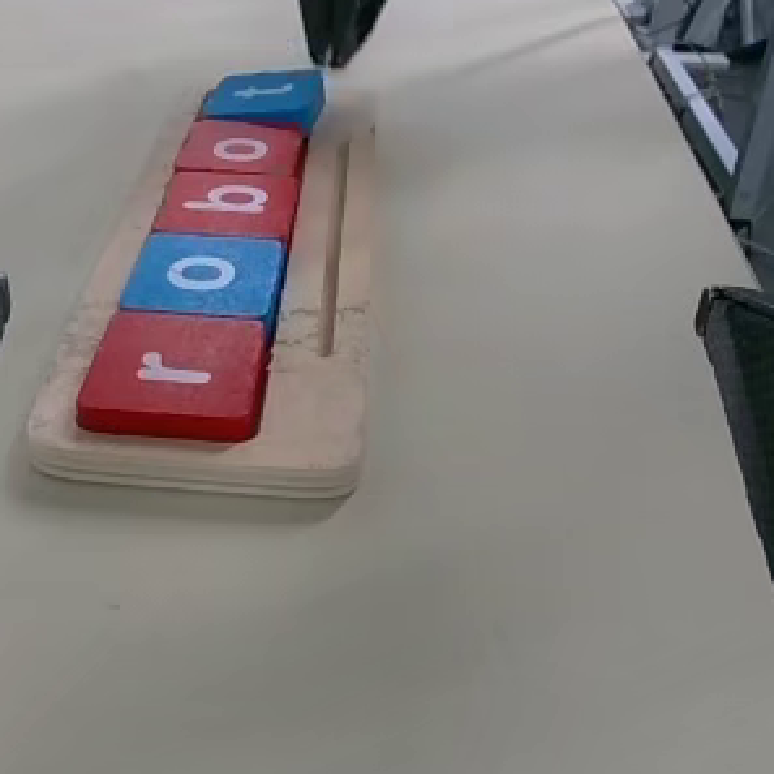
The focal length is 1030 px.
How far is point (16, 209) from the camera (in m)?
0.27
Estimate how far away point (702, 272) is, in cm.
24.4
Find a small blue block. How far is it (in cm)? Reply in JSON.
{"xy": [290, 97], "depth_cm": 29.3}
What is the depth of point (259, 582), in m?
0.17
